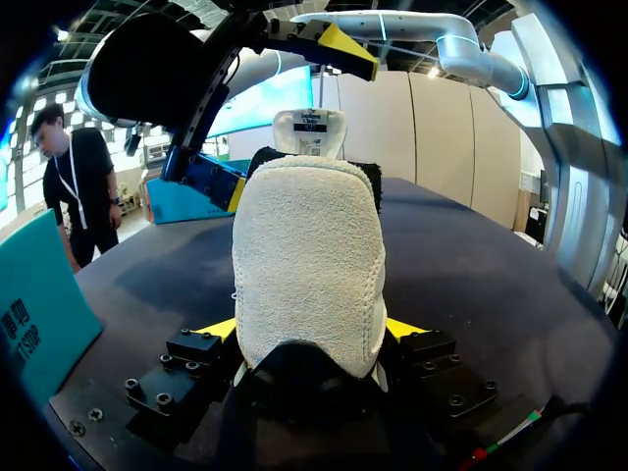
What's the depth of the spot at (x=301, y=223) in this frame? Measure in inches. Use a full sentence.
The depth of the spot at (x=301, y=223) is 2.7 inches.
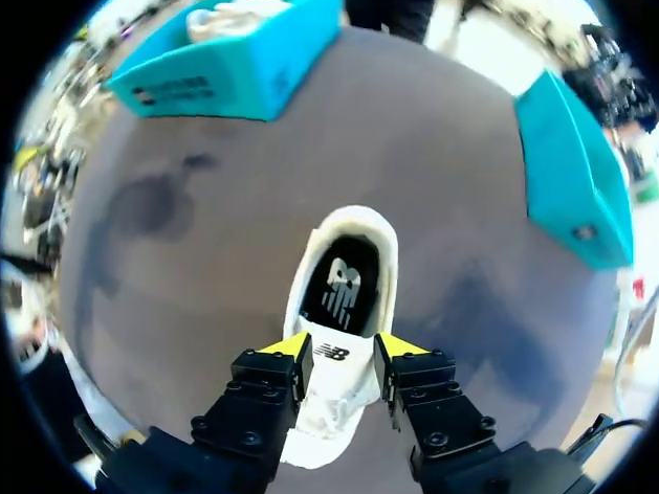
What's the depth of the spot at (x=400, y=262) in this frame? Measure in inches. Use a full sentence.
The depth of the spot at (x=400, y=262) is 9.3 inches.
